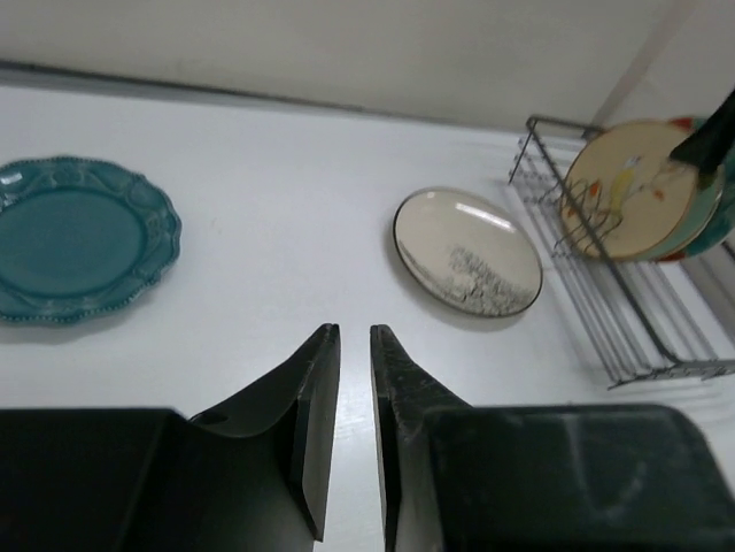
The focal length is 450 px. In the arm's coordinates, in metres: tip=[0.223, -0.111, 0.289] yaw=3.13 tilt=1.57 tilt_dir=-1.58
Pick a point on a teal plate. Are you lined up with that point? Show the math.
Teal plate: pixel (90, 235)
Where the gripper would land if lowered straight down: (257, 514)
Offset right in the image ≈ -0.204 m
Offset up in the image ≈ 0.236 m
Image right, in the arm's axes = (cos(yaw), sin(yaw)) = (cos(3.13), sin(3.13)) = (-1.000, 0.012)
Image up, in the arm's axes = (-sin(yaw), cos(yaw)) = (-0.012, -1.000)
Move = offset right × image right + offset up × image up = -0.204 × (-1.000, 0.012) + 0.236 × (-0.012, -1.000) = (0.201, -0.238) m
Target = tip + move = (0.223, -0.111) + (0.201, -0.238) = (0.424, -0.349) m
Distance to move = √(0.201² + (-0.238)²) = 0.312 m
Lined up (within 0.02 m)? 0.312 ≥ 0.02, so no
